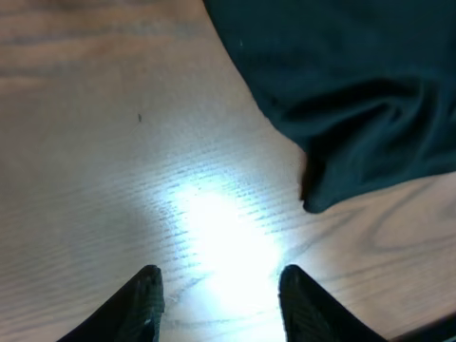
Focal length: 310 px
Pointing the fingers straight at the black fabric at (x=369, y=72) calls for a shift of 115 millimeters right and 35 millimeters up.
Ignoring sideways offset, the black fabric at (x=369, y=72) is ahead of the fingertips along the approach axis by 181 millimeters.
